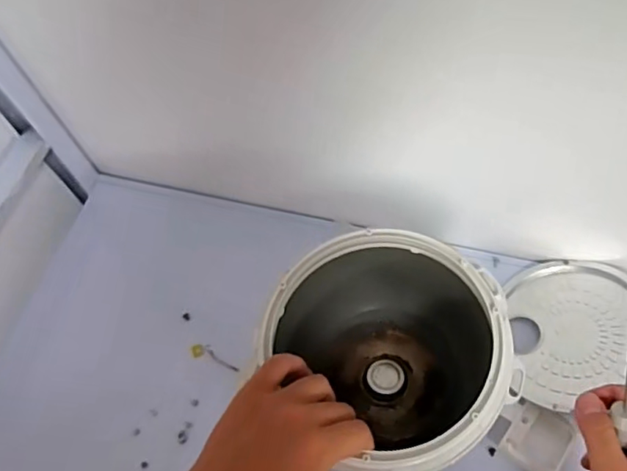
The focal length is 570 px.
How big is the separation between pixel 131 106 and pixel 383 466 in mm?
540

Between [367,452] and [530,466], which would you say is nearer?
[367,452]

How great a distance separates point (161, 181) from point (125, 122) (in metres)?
0.10

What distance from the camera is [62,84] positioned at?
68.0cm

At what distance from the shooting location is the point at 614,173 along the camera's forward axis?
747 mm

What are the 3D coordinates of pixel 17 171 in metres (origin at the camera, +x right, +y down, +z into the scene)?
(-0.330, -0.072, 0.706)

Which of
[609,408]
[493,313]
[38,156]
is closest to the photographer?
[609,408]

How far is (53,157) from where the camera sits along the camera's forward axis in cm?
73.7

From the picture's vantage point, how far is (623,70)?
0.72 meters

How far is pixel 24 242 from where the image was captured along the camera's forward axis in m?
0.77

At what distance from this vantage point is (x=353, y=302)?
573mm

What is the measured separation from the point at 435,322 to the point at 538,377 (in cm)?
12.8

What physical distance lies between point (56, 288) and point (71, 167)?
5.97 inches

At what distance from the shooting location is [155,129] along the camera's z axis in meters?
0.77

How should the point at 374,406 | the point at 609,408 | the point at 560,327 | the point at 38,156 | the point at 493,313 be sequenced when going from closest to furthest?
1. the point at 609,408
2. the point at 493,313
3. the point at 374,406
4. the point at 560,327
5. the point at 38,156

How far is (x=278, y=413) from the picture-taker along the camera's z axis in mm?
385

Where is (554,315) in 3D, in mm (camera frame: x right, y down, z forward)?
(275, 91, 617)

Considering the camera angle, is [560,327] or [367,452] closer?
[367,452]

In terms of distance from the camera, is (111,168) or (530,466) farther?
(111,168)

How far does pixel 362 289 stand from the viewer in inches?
22.61

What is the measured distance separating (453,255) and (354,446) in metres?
0.17

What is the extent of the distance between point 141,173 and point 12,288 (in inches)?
8.23

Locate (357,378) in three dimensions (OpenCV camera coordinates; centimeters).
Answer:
(4.4, 13.5, 53.3)
